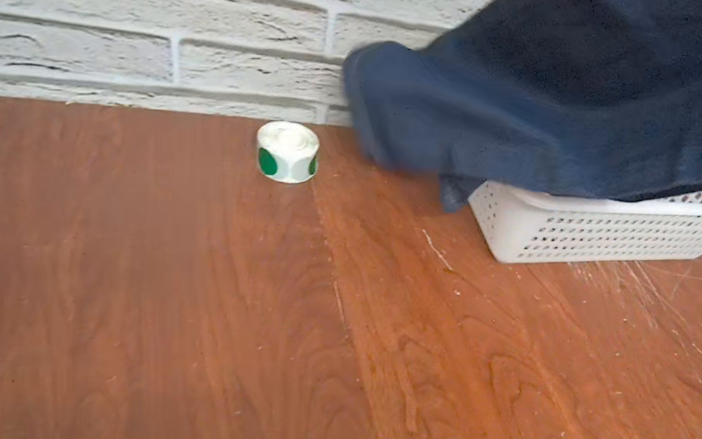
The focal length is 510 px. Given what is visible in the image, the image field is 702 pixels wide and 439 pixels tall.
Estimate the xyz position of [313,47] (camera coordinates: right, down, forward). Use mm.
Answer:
(-29, -158, 545)

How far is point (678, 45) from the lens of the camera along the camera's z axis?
27.4 cm

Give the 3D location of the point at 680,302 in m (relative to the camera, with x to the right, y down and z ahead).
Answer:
(0.355, 0.083, 0.477)

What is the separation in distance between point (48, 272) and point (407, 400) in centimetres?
25.6

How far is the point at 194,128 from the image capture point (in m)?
0.540

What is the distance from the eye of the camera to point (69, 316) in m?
0.377

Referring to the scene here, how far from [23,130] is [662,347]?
1.922ft

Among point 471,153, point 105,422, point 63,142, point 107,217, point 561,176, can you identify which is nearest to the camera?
point 105,422

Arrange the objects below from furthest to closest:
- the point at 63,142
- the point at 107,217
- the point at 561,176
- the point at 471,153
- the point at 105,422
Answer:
the point at 63,142, the point at 107,217, the point at 471,153, the point at 561,176, the point at 105,422

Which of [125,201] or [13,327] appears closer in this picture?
[13,327]

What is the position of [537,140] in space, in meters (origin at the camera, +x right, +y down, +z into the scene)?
(0.143, -0.056, 0.369)

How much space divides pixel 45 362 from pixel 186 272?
0.098m

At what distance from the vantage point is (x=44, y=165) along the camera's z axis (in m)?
0.475

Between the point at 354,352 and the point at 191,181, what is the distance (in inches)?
8.27

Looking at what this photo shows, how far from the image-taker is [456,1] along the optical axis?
53.6 centimetres

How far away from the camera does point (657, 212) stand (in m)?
0.444

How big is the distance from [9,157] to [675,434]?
0.572 m

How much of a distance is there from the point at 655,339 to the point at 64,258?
1.610 feet

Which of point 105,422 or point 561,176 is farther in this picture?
point 561,176

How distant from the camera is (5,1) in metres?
0.487

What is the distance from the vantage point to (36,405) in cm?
33.2

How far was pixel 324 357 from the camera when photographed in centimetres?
37.7

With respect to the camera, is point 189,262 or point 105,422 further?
point 189,262
